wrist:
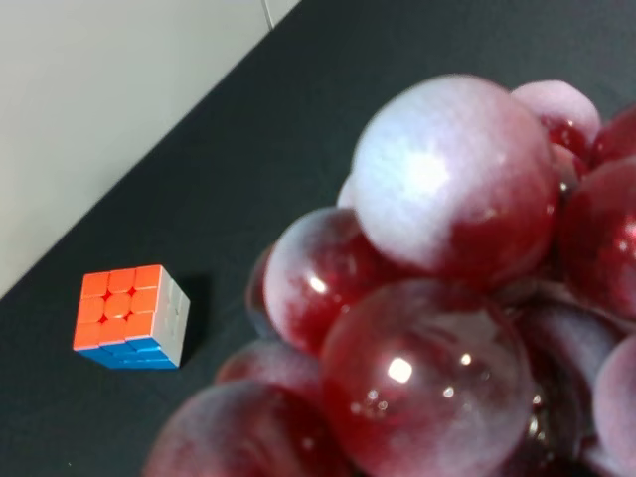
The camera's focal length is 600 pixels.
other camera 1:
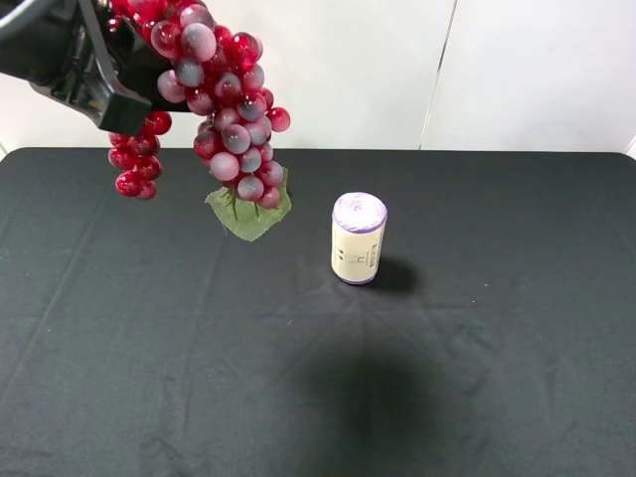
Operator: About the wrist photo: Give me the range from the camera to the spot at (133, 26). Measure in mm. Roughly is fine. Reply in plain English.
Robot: Around 513 mm.
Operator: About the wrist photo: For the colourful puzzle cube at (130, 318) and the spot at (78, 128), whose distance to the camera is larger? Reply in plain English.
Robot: The spot at (78, 128).
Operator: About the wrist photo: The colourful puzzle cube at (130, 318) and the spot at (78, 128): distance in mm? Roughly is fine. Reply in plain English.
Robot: 187 mm
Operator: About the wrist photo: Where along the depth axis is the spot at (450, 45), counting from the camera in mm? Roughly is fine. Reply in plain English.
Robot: It's about 571 mm away.
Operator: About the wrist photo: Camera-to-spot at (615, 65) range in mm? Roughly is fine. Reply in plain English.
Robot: Its depth is about 527 mm.
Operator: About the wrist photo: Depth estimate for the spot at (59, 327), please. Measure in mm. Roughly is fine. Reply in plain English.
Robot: 476 mm from the camera.
